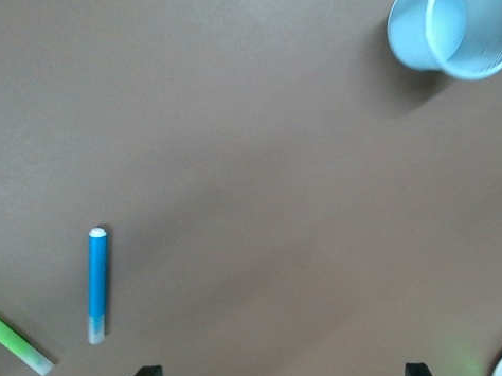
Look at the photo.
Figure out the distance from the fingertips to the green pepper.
no green pepper in view

Is it a move to the right to line the TCP up with the blue cup near [462, 18]? Answer yes or no.
yes

